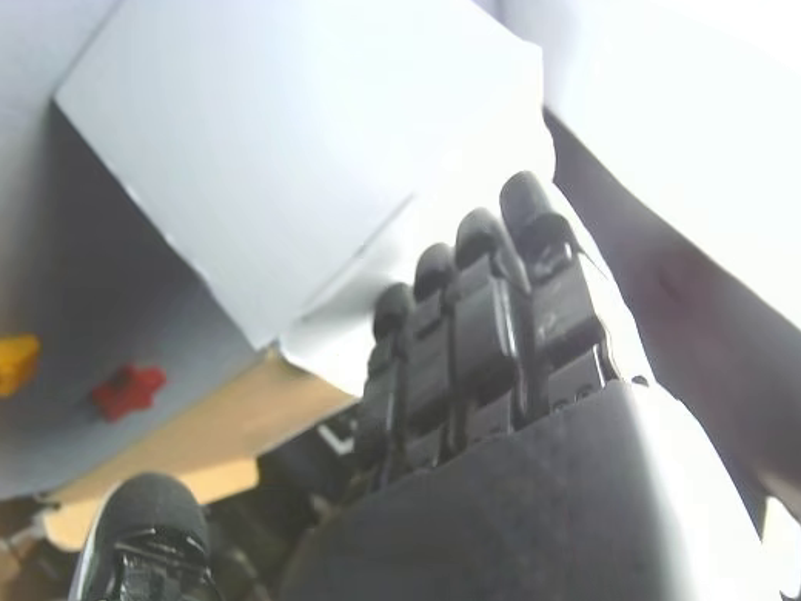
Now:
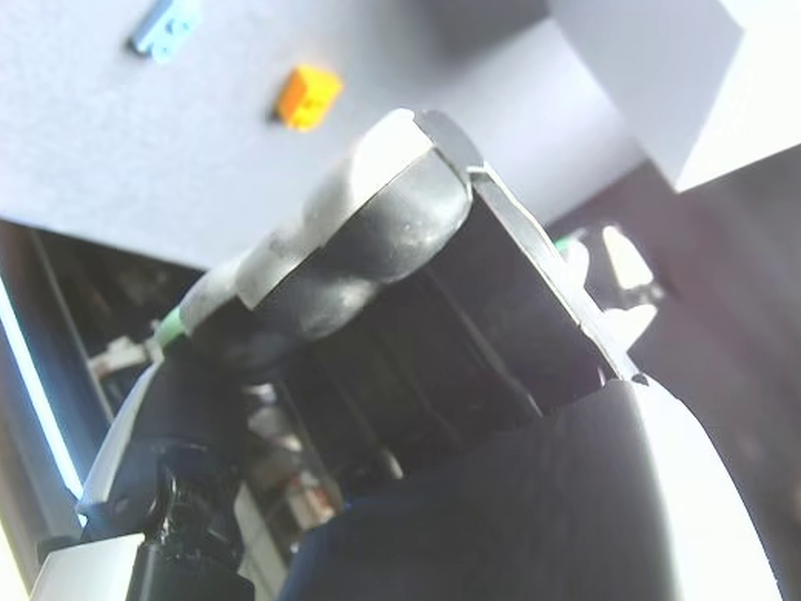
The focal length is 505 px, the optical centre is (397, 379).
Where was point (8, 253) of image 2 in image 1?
out of view
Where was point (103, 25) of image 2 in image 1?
out of view
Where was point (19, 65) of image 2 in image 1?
out of view
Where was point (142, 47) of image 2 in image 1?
out of view
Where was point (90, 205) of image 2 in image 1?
out of view
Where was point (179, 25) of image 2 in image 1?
out of view
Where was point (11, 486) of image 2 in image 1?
out of view
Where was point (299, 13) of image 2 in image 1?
out of view
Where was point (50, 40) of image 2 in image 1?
out of view
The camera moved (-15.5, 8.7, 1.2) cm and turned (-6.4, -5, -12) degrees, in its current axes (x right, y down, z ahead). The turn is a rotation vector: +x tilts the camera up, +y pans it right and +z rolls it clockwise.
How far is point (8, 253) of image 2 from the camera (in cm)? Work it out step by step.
Same point in image 1: out of view, so can't triangulate
Depth by eye ≈ 56.6 cm
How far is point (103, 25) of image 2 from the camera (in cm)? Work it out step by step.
Same point in image 1: out of view, so can't triangulate
Depth by eye ≈ 23.8 cm
